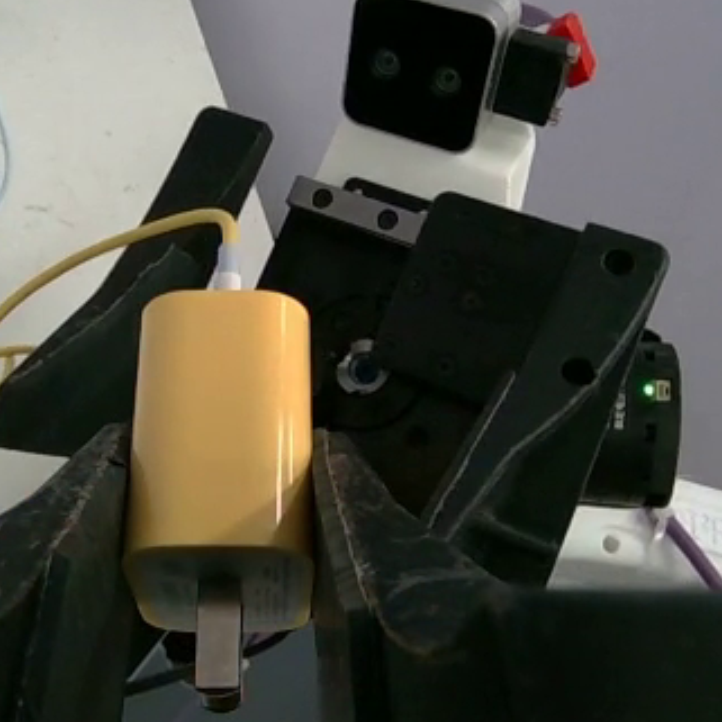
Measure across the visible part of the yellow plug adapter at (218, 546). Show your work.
Actual size ≈ 6.1 cm
Edges: (218, 291), (218, 707)
Apparent size = 707 - 291 = 416 px
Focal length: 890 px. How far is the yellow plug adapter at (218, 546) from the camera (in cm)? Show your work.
Distance from the camera = focal length * actual size / apparent size = 890 * 6.1 / 416 = 13.1 cm
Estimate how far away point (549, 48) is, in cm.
23.1
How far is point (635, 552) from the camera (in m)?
0.376
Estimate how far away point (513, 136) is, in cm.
24.7
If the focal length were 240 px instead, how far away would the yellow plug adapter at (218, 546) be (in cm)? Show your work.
Distance from the camera = focal length * actual size / apparent size = 240 * 6.1 / 416 = 3.5 cm
